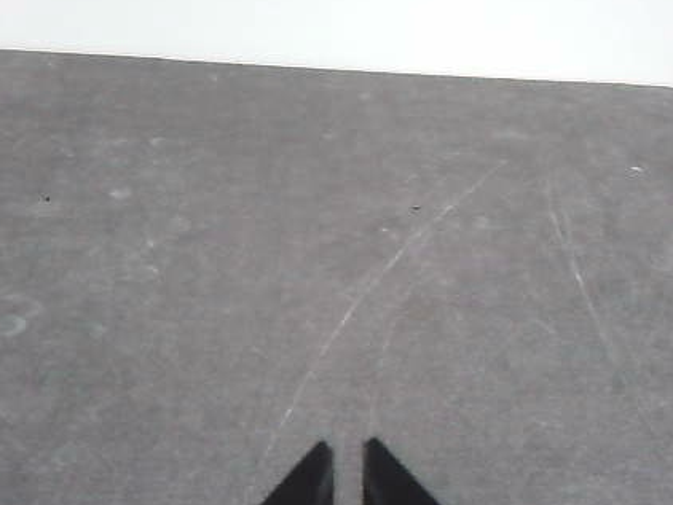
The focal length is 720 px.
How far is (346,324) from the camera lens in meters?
0.357

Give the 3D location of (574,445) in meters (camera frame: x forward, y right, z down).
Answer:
(0.299, 0.100, 0.081)

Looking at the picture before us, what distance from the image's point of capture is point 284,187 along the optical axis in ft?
1.583

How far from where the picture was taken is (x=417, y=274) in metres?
0.404

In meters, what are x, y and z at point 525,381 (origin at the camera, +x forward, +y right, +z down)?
(0.333, 0.088, 0.061)

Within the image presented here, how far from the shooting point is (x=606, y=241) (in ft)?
1.519

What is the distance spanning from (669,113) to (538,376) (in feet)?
1.569

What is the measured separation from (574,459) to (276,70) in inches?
20.01

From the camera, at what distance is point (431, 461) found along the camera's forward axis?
0.930 ft

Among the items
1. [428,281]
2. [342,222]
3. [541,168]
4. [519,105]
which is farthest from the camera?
[519,105]

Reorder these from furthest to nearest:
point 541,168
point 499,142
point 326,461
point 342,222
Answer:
point 499,142 → point 541,168 → point 342,222 → point 326,461

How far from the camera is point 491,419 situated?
0.307 metres

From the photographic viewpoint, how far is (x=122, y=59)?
2.217ft

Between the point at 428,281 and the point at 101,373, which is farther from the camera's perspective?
the point at 428,281

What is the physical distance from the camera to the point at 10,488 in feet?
0.829

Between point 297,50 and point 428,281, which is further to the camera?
point 297,50

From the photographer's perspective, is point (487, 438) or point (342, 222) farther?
point (342, 222)

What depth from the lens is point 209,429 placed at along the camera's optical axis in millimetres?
287

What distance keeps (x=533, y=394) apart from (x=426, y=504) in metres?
0.244

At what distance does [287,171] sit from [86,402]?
9.95 inches

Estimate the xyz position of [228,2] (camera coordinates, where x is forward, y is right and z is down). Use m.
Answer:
(0.671, -0.098, -0.227)

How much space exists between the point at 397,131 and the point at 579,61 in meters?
0.265

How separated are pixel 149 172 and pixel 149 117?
101 mm
